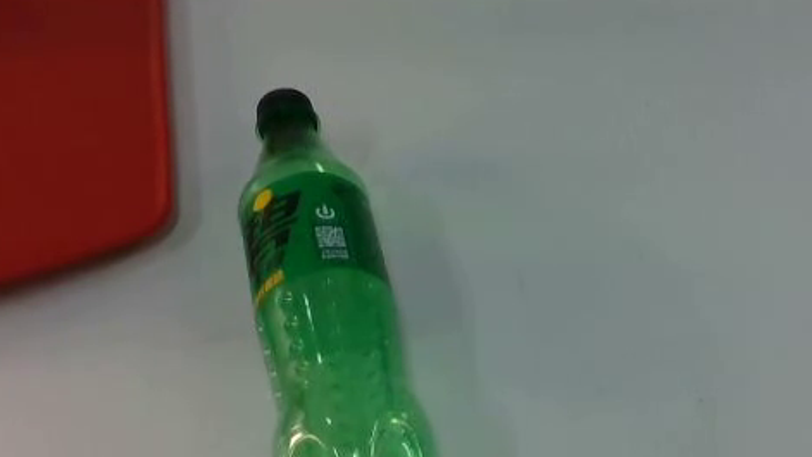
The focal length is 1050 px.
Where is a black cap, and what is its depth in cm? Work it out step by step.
Location: (283, 107)
Endpoints: (257, 115), (313, 106)
Size in the image = √((313 - 257)² + (115 - 106)²) = 57 px
Real size ≈ 2.8 cm
Distance from the camera = focal length · real size / size in the image = 1050 · 2.8 / 57 = 51.6 cm
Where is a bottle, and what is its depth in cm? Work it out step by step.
Location: (352, 440)
Endpoints: (258, 321), (393, 301)
Size in the image = √((393 - 258)² + (321 - 301)²) = 136 px
Real size ≈ 5.6 cm
Distance from the camera = focal length · real size / size in the image = 1050 · 5.6 / 136 = 43.2 cm
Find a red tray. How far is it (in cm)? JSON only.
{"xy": [66, 135], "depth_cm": 58.2}
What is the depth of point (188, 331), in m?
0.497
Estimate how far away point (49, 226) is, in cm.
53.9
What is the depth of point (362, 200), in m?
0.485
